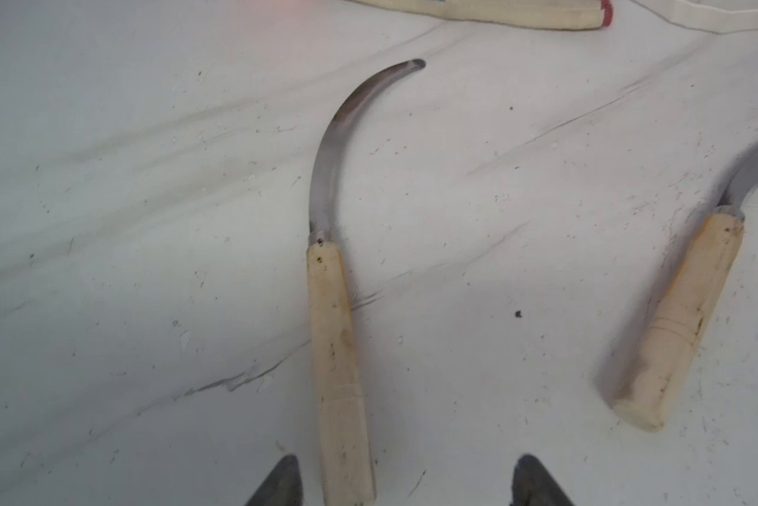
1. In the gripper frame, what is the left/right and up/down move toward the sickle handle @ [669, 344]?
5.0 in right and 1.5 in down.
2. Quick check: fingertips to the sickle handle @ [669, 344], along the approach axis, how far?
3.7 in.
